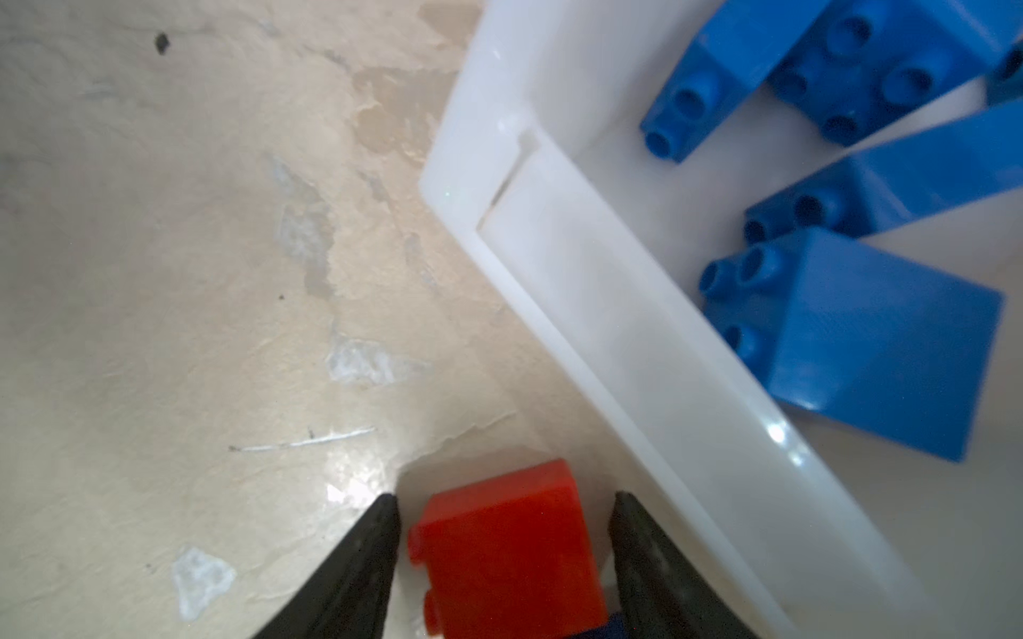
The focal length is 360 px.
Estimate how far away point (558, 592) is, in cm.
8.5
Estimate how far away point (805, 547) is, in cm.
6.1
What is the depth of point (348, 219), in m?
0.106
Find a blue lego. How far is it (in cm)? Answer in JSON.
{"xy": [858, 331], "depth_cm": 6.9}
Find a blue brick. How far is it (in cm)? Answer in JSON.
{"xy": [740, 45], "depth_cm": 7.3}
